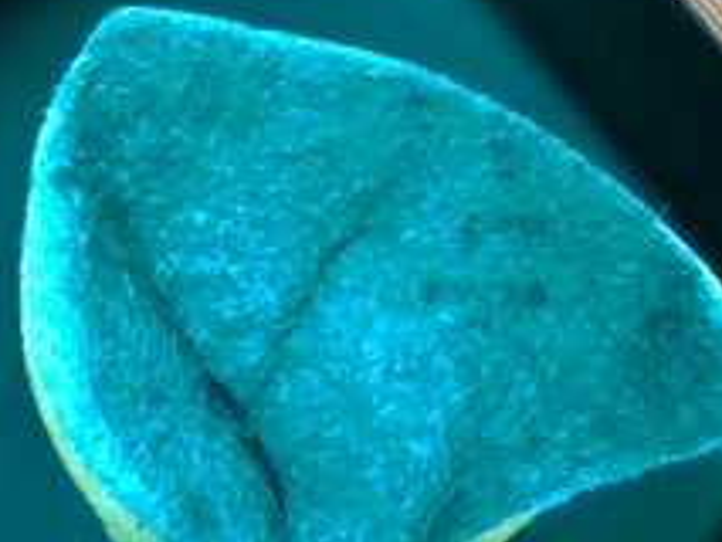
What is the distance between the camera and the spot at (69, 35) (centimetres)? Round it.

approx. 20 centimetres

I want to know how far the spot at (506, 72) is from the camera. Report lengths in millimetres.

approx. 218 millimetres

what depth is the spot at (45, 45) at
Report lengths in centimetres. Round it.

approx. 20 centimetres

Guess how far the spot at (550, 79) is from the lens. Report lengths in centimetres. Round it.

approx. 22 centimetres

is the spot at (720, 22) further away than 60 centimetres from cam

no

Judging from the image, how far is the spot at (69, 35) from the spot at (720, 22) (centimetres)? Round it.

approx. 14 centimetres

